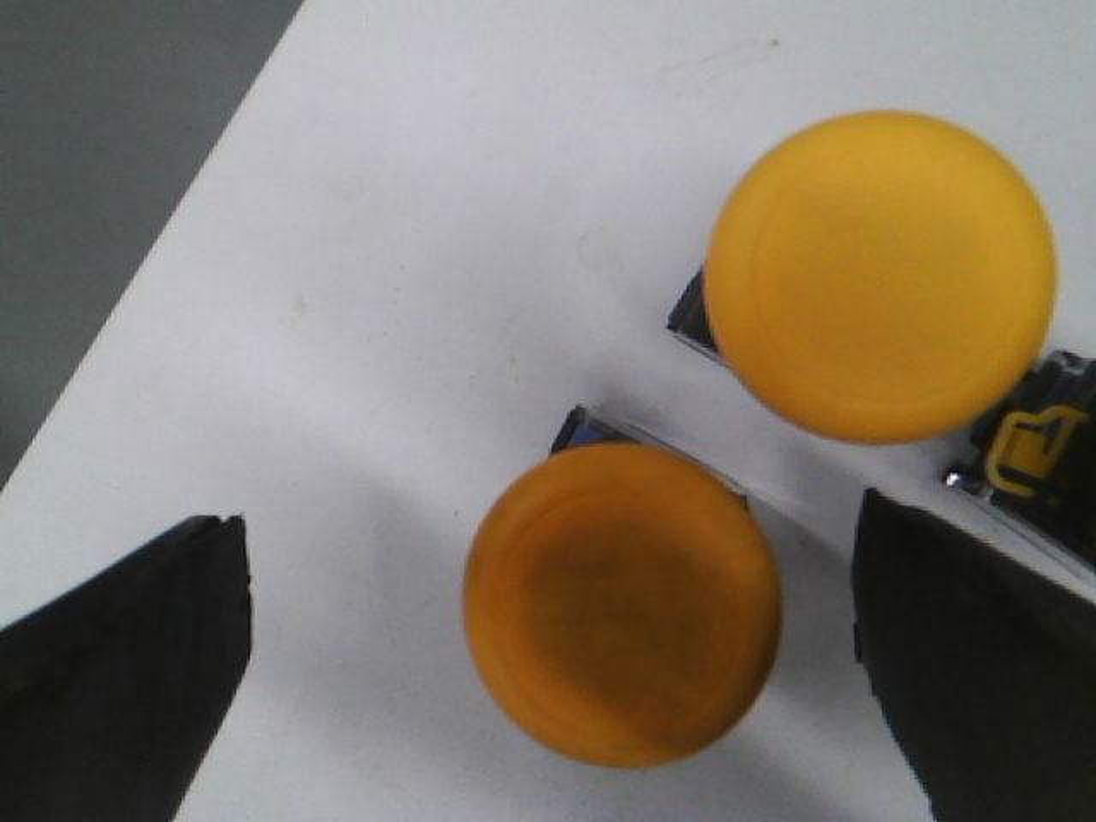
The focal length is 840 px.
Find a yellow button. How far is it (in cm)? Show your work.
Location: (881, 266)
Edge pixels: (879, 112), (879, 440)
Apparent size = 440 - 112 = 328 px
Actual size ~ 3.8 cm
Depth = focal length * actual size / apparent size = 840 * 3.8 / 328 = 9.7 cm
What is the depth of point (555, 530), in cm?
10.1
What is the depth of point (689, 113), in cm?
17.4
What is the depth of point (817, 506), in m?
0.17
